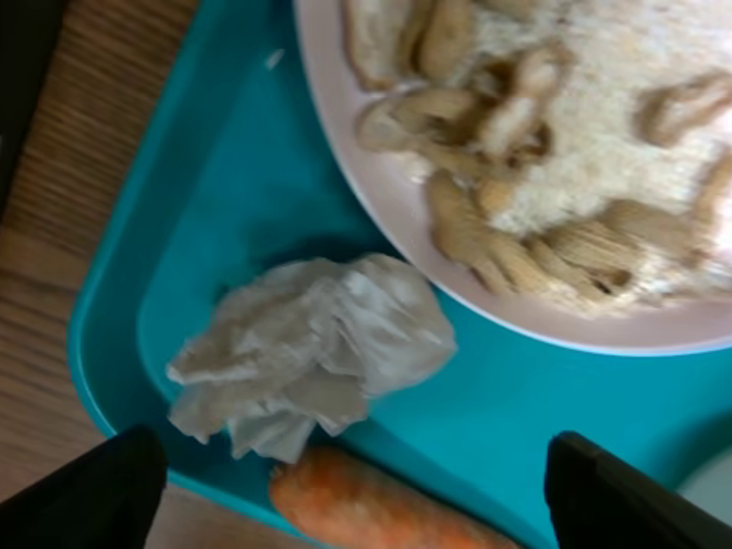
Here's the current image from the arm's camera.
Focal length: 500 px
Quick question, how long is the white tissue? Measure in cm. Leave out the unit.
7.2
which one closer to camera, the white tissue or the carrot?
white tissue
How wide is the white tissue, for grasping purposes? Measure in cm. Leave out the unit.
4.4
